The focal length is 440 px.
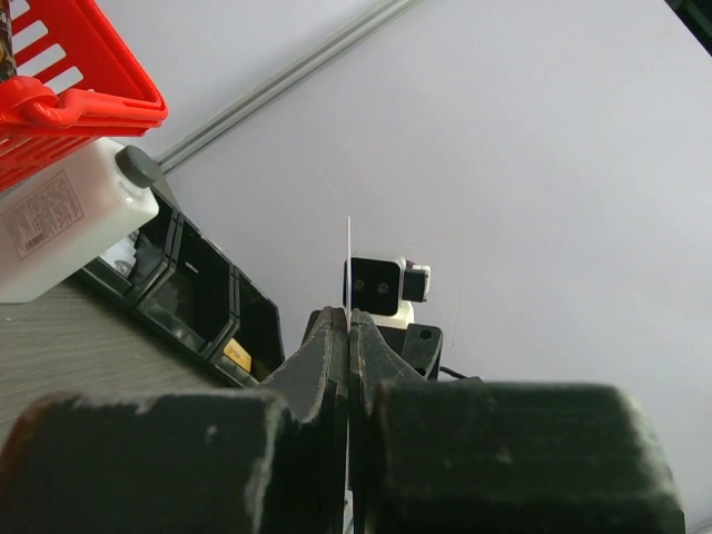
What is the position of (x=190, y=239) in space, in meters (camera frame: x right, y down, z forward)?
(-0.244, -0.044, 0.637)

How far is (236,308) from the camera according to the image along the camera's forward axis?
0.61m

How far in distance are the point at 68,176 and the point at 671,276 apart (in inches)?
32.41

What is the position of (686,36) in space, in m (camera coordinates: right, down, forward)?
(0.553, -0.392, 0.727)

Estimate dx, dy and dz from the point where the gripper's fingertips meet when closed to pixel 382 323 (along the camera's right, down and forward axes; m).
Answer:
(0.021, 0.019, 0.157)

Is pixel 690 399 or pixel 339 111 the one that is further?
pixel 339 111

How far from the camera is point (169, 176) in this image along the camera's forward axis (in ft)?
2.92

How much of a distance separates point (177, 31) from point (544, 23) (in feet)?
2.04

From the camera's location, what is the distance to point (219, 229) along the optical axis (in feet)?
2.80

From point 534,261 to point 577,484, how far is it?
29.98 inches

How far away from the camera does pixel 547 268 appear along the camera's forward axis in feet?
2.40

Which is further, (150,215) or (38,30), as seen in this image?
(150,215)

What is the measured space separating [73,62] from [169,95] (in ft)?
1.68

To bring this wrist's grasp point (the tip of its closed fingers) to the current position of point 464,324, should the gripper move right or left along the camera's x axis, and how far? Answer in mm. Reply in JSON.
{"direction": "right", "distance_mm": 187}

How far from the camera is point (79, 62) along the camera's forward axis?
0.28 m

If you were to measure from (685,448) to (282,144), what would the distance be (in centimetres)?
86.1

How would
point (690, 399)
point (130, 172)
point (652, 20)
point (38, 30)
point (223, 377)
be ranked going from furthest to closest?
point (652, 20) → point (690, 399) → point (223, 377) → point (130, 172) → point (38, 30)

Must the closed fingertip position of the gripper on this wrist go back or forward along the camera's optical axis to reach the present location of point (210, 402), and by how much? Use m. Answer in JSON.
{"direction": "back", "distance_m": 0.116}

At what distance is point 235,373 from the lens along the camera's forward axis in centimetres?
60.1

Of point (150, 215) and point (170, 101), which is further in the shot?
point (170, 101)

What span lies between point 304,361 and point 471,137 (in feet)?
2.48

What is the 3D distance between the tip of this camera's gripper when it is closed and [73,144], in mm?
231

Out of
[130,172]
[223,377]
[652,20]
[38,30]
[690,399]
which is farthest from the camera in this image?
[652,20]

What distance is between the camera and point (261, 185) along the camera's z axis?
33.37 inches

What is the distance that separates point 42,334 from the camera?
0.40 m

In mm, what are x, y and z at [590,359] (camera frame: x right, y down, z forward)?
(380, 147, 708)

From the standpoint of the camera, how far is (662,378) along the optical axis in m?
0.69
